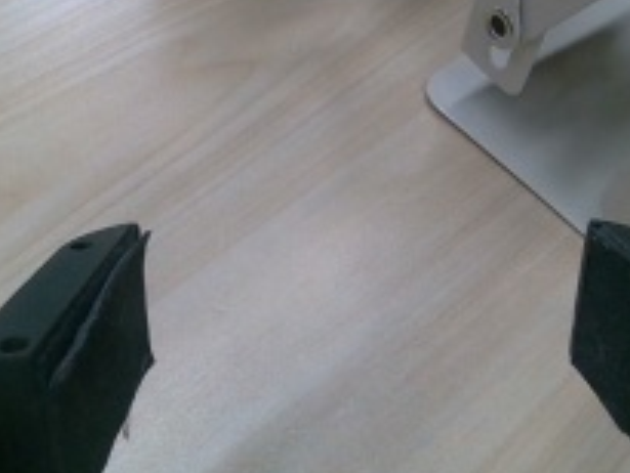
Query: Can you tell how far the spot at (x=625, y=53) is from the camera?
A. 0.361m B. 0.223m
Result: B
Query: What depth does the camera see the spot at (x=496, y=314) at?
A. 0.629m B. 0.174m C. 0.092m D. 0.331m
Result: B
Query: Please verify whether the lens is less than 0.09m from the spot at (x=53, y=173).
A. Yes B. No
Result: B
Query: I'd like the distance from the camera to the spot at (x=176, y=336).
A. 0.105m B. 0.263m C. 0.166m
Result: C
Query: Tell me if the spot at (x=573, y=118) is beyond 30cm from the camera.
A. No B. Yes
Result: A
